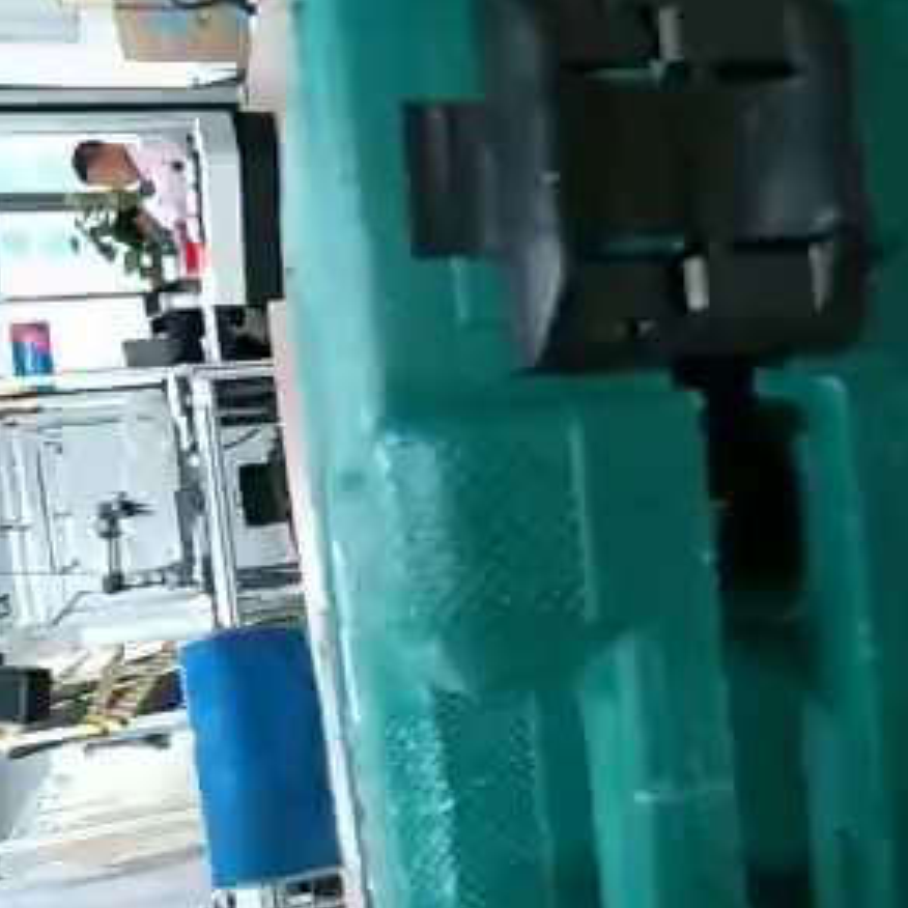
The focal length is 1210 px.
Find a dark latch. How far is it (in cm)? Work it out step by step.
Location: (657, 160)
Endpoints: (412, 169), (859, 169)
Span in pixels = 859 - 412 = 447 px
Real span ≈ 5.1 cm
Depth = focal length * real span / span in pixels = 1210 * 5.1 / 447 = 13.8 cm
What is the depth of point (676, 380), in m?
0.143
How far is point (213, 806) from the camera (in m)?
1.045
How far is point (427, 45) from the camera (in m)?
0.135
